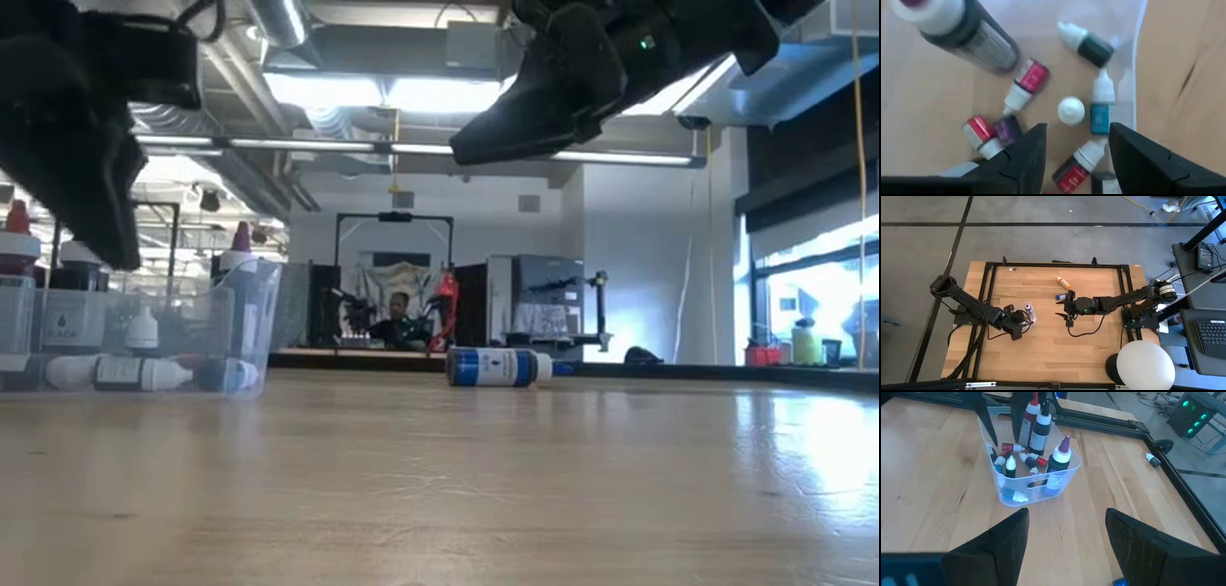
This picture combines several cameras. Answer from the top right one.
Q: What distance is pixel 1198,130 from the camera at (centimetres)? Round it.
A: 17 centimetres
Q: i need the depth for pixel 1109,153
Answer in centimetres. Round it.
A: 18 centimetres
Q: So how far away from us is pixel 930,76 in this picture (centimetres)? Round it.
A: 20 centimetres
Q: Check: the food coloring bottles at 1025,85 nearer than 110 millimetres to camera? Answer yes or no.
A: no
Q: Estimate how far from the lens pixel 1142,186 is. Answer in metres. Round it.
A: 0.07 metres
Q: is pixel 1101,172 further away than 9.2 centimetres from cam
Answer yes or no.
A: yes
